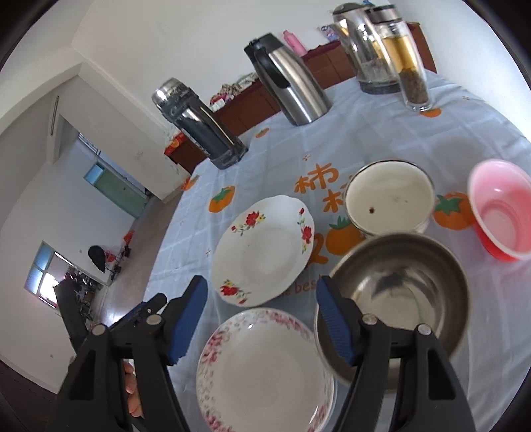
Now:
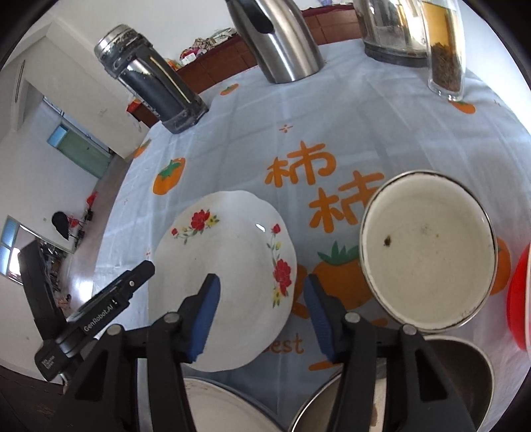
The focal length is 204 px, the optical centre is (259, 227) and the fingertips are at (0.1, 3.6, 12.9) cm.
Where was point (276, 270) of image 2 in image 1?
[303, 234]
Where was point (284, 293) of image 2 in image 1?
[308, 242]
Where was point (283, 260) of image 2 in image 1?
[307, 226]
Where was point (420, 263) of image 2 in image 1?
[396, 219]
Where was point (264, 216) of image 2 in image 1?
[295, 206]
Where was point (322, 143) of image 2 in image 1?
[329, 163]
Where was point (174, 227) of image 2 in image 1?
[233, 225]
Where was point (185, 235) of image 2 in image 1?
[241, 230]
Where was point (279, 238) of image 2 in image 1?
[304, 215]
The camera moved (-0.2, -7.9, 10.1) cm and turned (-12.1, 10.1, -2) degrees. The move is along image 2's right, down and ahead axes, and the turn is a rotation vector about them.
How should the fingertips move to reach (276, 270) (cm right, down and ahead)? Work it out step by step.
Match in image 1: (303, 234)
Lens distortion: small
With the camera's turn undone = (303, 234) rotated by (12.1, -10.1, 2) degrees = (267, 192)
Shift in y = 192 − 270 = -78 px
Pixels from centre = 192 − 227 = -35 px
Depth = (focal length × move down − pixels from centre × move ahead) / shift = (204 × (-7.9) − (-35) × 10.1) / (-78) = (-1611.6 − (-353.5)) / (-78) = -1258.1 / (-78) = 16.1 cm
Right of the camera = (x − centre x) × depth / focal length = (276 − 259) × 16.1 / 204 = 1.3 cm
Down from the camera = (y − centre y) × depth / focal length = (270 − 227) × 16.1 / 204 = 3.4 cm
Offset = (right, down, depth) − fingertips = (1.3, 3.4, 16.1) − (0.1, 3.6, 12.9) = (1.2, -0.2, 3.2) cm
Would closing now pinch that exact spot? no
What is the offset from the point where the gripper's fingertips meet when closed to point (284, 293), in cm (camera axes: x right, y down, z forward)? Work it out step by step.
Match in image 1: (308, 242)
Lens distortion: small
With the camera's turn undone = (308, 242) rotated by (12.1, -10.1, 2) degrees = (271, 200)
Shift in y = 200 − 293 = -93 px
Pixels from centre = 200 − 227 = -27 px
Depth = (focal length × move down − pixels from centre × move ahead) / shift = (204 × (-7.9) − (-27) × 10.1) / (-93) = (-1611.6 − (-272.7)) / (-93) = -1338.9 / (-93) = 14.4 cm
Right of the camera ≈ 1.8 cm
Down from the camera ≈ 4.9 cm
Offset = (right, down, depth) − fingertips = (1.8, 4.9, 14.4) − (0.1, 3.6, 12.9) = (1.7, 1.3, 1.5) cm
Would closing now pinch that exact spot? maybe
